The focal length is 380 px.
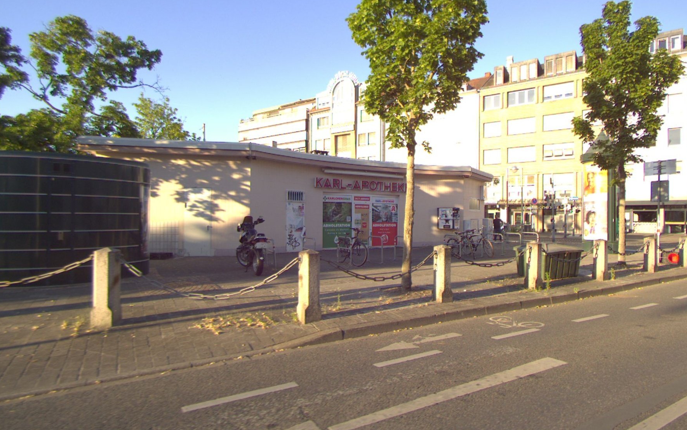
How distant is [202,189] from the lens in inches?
555

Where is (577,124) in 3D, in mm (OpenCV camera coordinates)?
(8285, -3072, 13273)

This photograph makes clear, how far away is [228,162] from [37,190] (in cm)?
667

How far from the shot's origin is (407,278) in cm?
795

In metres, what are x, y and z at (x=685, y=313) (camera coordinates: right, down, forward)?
(5.78, 1.59, 6.32)

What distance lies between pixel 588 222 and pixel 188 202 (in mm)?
17057

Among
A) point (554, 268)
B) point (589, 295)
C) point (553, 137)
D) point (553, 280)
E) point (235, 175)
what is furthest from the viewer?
point (553, 137)

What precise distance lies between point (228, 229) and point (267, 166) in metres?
2.82

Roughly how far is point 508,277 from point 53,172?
34.5 feet

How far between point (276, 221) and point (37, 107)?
46.7ft

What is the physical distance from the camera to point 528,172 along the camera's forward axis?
4285 cm

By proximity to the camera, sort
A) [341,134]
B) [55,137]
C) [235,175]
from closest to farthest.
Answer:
[235,175]
[55,137]
[341,134]

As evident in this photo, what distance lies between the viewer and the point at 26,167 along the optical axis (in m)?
7.95

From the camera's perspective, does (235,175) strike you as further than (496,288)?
Yes

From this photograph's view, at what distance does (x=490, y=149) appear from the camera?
148 ft

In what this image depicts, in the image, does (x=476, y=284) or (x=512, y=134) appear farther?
(x=512, y=134)

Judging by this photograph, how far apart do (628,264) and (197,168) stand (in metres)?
14.7

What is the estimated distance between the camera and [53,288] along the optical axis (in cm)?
782

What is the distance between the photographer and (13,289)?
767 centimetres

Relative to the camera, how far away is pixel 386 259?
12525 millimetres

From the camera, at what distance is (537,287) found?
824 centimetres

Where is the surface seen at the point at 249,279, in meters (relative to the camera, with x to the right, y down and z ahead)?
(-2.18, 1.44, 9.01)

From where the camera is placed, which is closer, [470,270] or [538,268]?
[538,268]
